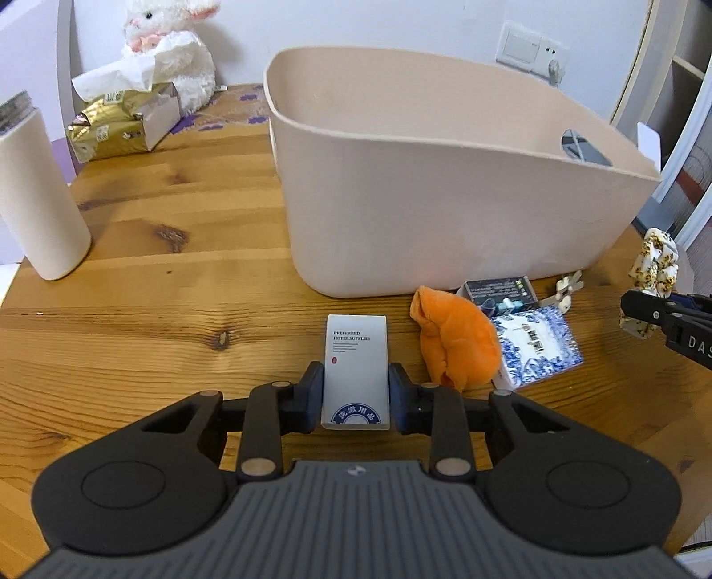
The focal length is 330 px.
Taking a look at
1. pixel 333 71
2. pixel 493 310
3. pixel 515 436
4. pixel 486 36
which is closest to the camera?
pixel 515 436

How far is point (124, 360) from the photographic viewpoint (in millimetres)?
171

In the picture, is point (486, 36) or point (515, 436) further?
point (486, 36)

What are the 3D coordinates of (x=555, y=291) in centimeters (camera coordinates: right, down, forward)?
(16.3, 0.1, 23.8)

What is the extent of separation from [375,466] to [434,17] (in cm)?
64.3

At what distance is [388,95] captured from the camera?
28.4 cm

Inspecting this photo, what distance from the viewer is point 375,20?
42.5 centimetres

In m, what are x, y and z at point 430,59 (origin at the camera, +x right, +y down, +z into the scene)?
(0.072, -0.223, 0.259)

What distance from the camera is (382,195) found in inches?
5.45

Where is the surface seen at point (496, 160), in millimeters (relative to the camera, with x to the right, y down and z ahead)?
(60, -56, 126)

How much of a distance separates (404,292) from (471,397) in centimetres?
7.7

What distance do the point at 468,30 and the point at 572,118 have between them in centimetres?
34.5

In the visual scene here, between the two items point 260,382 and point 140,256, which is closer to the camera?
point 260,382

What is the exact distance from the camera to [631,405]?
179 mm

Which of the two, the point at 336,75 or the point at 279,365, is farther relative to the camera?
the point at 336,75

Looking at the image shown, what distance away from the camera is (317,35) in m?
0.437

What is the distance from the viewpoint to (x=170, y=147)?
333 millimetres

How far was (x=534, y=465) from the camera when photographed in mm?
55

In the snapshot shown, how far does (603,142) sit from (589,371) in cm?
21.7

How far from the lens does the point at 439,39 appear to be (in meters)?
0.459

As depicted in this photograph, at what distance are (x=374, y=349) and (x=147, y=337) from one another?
146 mm

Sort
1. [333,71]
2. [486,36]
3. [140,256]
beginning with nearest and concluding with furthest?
[140,256] → [333,71] → [486,36]
